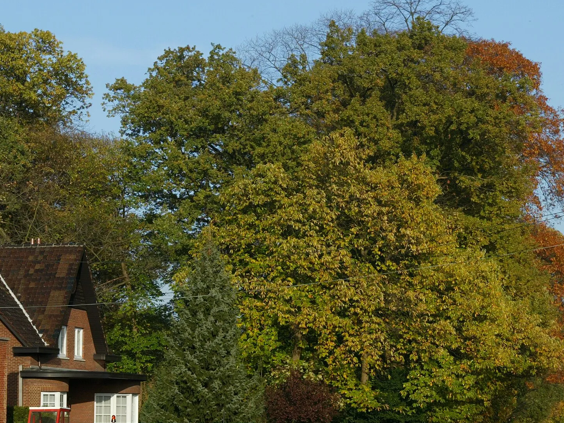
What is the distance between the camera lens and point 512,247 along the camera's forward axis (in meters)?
45.1

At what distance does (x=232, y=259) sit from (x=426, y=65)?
13.4 m

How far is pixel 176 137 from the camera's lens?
150ft

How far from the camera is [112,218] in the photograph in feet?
165

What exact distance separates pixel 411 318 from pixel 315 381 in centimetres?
485

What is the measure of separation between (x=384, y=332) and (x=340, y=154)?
25.5 ft

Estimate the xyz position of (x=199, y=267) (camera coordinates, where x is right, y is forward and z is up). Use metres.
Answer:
(-3.34, 37.18, -2.28)

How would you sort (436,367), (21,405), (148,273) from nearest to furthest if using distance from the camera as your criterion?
1. (21,405)
2. (436,367)
3. (148,273)

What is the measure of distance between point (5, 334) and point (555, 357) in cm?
2665

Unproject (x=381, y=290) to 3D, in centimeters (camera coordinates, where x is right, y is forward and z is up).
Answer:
(417, 3804, -328)

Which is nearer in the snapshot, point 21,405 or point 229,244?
point 21,405

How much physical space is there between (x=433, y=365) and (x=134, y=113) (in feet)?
62.6

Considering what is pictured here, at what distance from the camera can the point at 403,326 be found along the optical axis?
127 feet

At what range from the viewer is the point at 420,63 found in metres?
45.5

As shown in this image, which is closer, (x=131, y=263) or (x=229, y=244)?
(x=229, y=244)

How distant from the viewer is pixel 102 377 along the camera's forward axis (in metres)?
35.6

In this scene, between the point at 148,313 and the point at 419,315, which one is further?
the point at 148,313

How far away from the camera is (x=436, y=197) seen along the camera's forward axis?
43527 mm

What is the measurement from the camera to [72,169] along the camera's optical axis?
52958 mm

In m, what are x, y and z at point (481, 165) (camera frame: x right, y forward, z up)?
(9.87, 44.96, 2.29)

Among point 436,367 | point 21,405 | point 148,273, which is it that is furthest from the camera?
point 148,273

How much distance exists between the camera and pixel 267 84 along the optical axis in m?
49.4

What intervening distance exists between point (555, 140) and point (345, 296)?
18.8 metres
